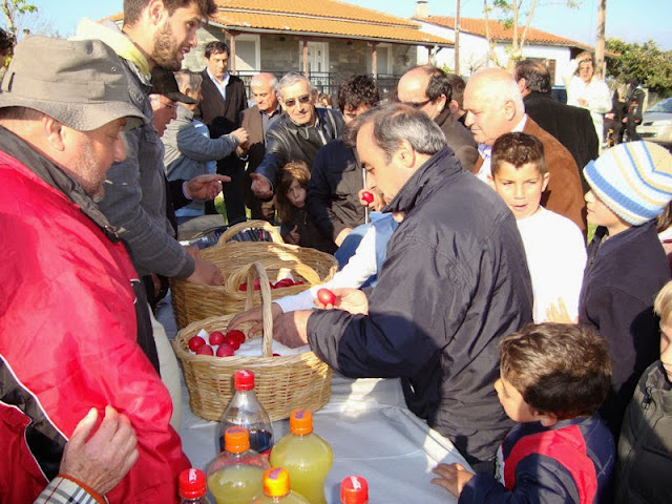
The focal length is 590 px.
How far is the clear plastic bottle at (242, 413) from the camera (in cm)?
165.1
